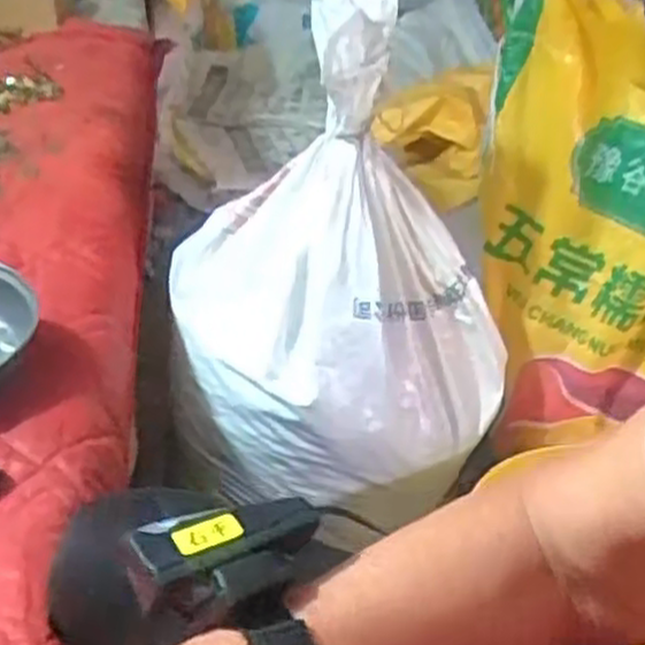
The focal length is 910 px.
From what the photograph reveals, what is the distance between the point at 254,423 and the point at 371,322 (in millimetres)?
137

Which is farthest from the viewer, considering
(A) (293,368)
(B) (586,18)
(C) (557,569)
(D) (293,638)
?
(B) (586,18)

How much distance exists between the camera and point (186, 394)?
858mm

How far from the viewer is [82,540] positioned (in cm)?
44.8

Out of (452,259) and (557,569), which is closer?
(557,569)

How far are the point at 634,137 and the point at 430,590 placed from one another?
652mm

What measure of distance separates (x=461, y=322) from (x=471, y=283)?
3.8cm

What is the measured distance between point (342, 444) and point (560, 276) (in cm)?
29.4

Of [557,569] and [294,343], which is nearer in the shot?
[557,569]

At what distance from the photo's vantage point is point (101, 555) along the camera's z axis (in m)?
0.441

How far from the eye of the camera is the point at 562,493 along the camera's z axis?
35.3 centimetres

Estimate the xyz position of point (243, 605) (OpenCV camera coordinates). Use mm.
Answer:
(-28, 100, 315)

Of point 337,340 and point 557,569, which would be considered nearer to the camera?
point 557,569

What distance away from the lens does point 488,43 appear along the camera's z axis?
254.9 cm

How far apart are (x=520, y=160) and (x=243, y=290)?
30.0 cm

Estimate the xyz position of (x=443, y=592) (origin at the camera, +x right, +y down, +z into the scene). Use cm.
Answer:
(4.6, 10.3, 33.9)

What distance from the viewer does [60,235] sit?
824mm

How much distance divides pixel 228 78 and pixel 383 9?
155.3 centimetres

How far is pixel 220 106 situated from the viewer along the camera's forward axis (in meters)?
2.296

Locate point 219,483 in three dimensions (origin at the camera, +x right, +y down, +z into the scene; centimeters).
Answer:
(-9.9, 15.5, 86.6)

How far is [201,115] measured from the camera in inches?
87.79

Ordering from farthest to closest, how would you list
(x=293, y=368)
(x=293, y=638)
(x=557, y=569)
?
(x=293, y=368) > (x=557, y=569) > (x=293, y=638)

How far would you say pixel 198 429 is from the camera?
861 millimetres
